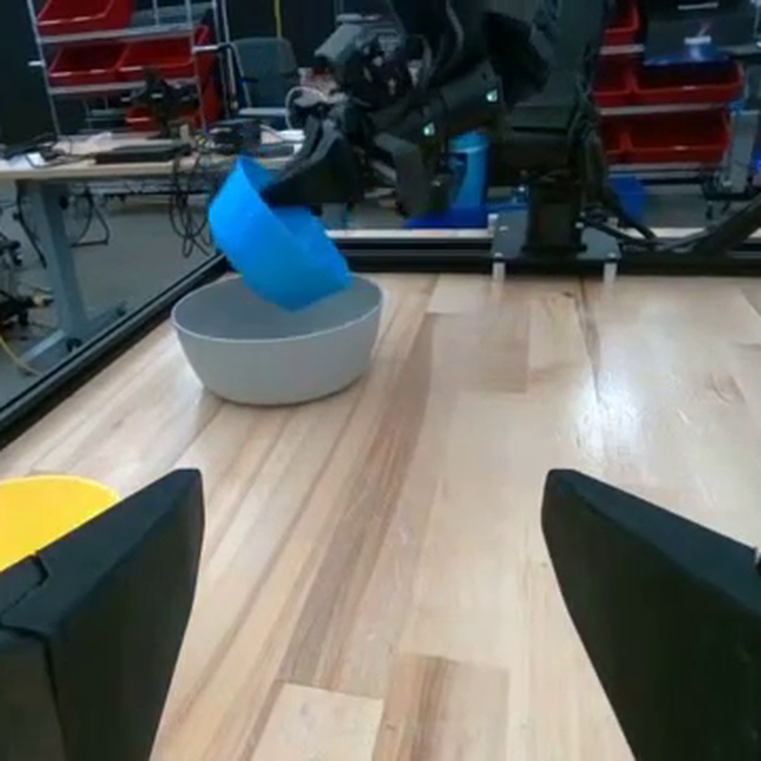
Which direction, right or left, takes the gripper closer to the grey bowl at x=267, y=347? Format: JSON
Answer: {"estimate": "left"}
Considering only the image, should the light blue bowl at x=275, y=229 be slid left or right to align with the gripper? Format: JSON
Answer: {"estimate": "right"}
Down or up in the picture: which way must the grey bowl at x=267, y=347 go to end up at the light blue bowl at x=275, y=229? Format: JSON
Answer: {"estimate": "up"}
